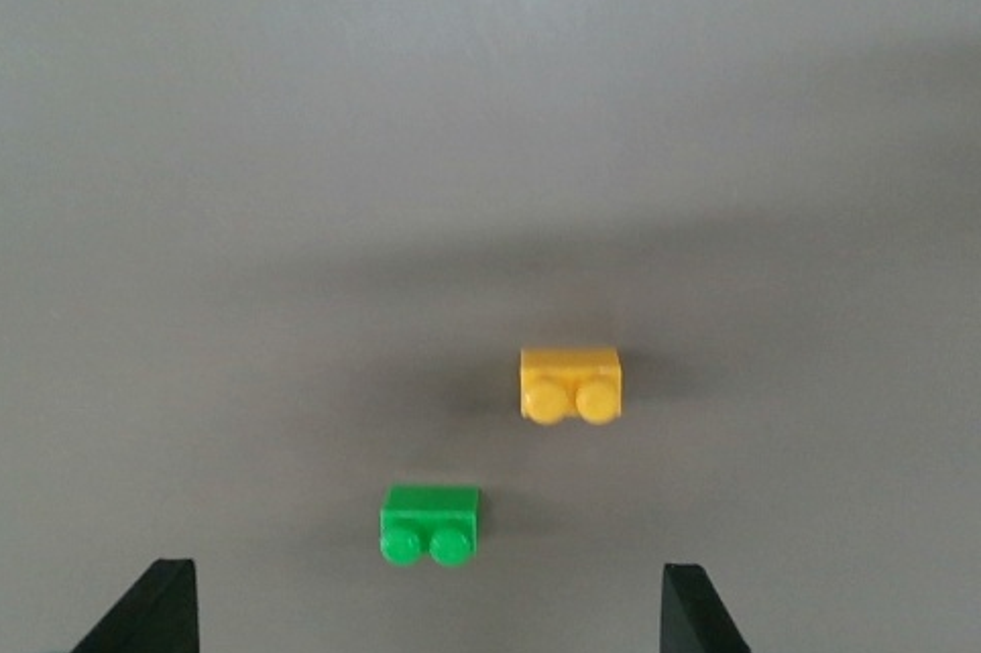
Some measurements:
From the green brick @ (424,517), the jaws are off to the right as seen in the photo.
In image coordinates, the gripper lies on the following side of the yellow block @ (564,381): left.
the on-screen vertical direction for getting the green brick @ (424,517) to the yellow block @ (564,381) is up
